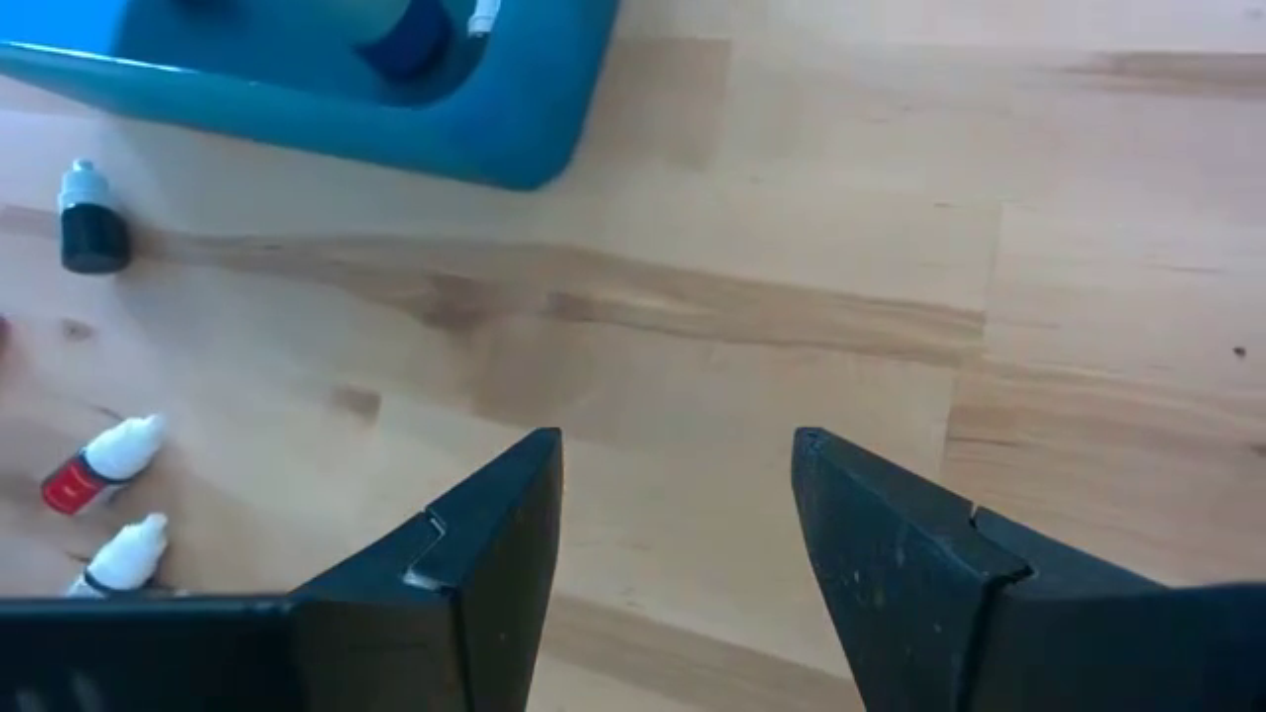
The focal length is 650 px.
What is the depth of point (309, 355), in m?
0.228
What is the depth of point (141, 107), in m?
0.239
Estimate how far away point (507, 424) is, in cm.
20.3
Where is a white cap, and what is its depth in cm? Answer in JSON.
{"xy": [86, 186], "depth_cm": 25.5}
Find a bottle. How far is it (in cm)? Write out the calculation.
Position in the image: (121, 451)
Edge pixels: (54, 507), (162, 417)
Span in pixels = sqrt((162 - 54)^2 + (507 - 417)^2) = 141 px
Actual span: about 4.8 cm
Distance from the camera = focal length * actual span / span in pixels = 650 * 4.8 / 141 = 22.1 cm
